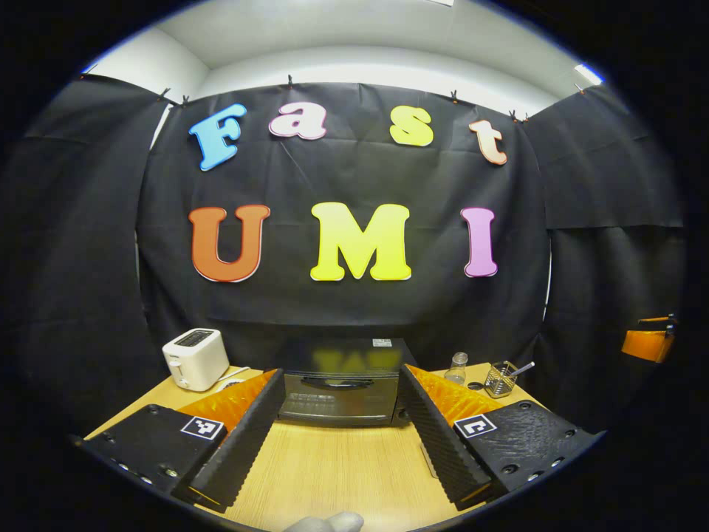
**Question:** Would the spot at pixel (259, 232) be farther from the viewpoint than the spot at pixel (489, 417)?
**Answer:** yep

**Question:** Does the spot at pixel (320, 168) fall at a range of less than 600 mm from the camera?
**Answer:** nope

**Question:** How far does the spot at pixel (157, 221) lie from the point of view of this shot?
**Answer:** 615 mm

